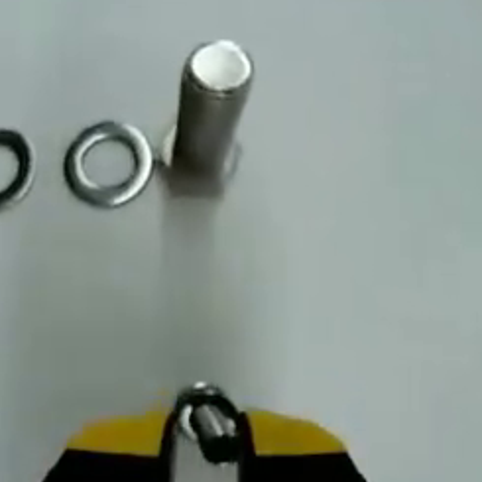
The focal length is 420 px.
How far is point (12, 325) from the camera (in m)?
0.143
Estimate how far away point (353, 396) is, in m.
0.146
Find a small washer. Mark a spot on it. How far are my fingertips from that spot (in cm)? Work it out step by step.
Where the fingertips would meet: pixel (203, 420), depth ≈ 12.5 cm
Small washer: pixel (95, 193), depth ≈ 15.7 cm
Ahead = object depth − fingertip depth = 15.7 − 12.5 = 3.2 cm
Right of the fingertips ≈ -4.1 cm
Down from the fingertips ≈ -7.6 cm
Distance = √(ahead² + right² + down²) = √(3.2² + (-4.1)² + (-7.6)²) = 9.2 cm
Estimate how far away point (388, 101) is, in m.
0.182
